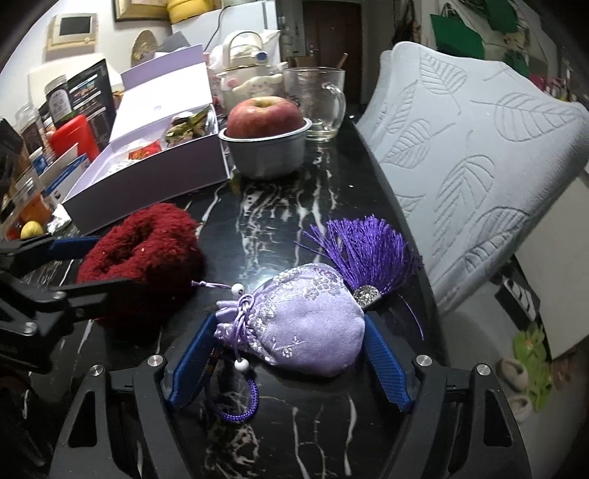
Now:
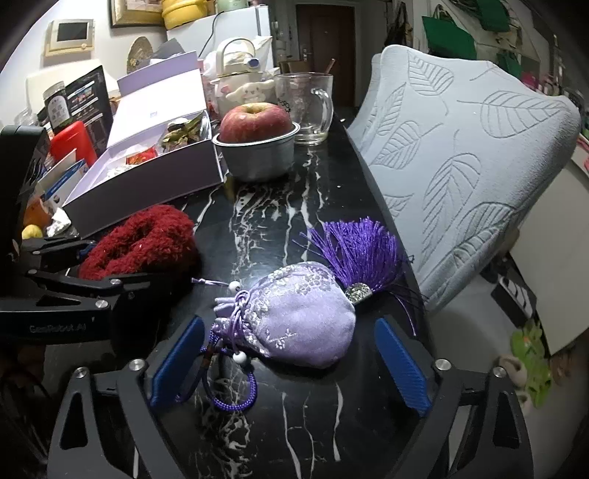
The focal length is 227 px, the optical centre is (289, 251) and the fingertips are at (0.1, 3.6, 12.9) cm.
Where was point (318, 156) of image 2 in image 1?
[328, 154]
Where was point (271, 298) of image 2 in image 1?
[277, 303]
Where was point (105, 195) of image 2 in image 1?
[106, 191]
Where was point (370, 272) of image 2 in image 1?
[378, 274]
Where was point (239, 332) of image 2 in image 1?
[243, 339]
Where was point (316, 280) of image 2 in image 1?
[325, 283]
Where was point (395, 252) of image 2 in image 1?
[402, 251]
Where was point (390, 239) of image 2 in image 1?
[396, 238]
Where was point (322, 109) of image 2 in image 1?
[333, 105]
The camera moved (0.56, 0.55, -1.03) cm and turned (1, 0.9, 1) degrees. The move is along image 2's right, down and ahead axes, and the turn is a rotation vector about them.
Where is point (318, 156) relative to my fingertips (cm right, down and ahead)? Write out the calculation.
Same point in image 1: (328, 154)
Lens distortion: small
With the camera's turn undone = (328, 154) rotated by (-1, -0.9, -1) degrees = (322, 158)
Shift in x = 322 - 318 = 4 px, too small to triangulate
Estimated depth ≈ 28.4 cm
Right of the camera ≈ 3.8 cm
Down from the camera ≈ -12.7 cm
From the fingertips = (right, down, depth) - fingertips = (3.8, -12.7, 28.4) - (0.1, 3.6, 12.9) = (3.7, -16.3, 15.5) cm
Between the fingers? no
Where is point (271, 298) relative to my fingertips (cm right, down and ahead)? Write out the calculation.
Same point in image 1: (277, 303)
Lens distortion: small
With the camera's turn undone = (277, 303) rotated by (-1, -0.9, -1) degrees = (274, 307)
Shift in y = 307 - 298 = 9 px, too small to triangulate
Estimated depth ≈ 11.3 cm
Right of the camera = (x - centre x) × depth / focal length = (271 - 289) × 11.3 / 227 = -0.9 cm
Down from the camera = (y - centre y) × depth / focal length = (298 - 251) × 11.3 / 227 = 2.3 cm
From the fingertips = (right, down, depth) - fingertips = (-0.9, 2.3, 11.3) - (0.1, 3.6, 12.9) = (-1.0, -1.3, -1.6) cm
Between the fingers? maybe
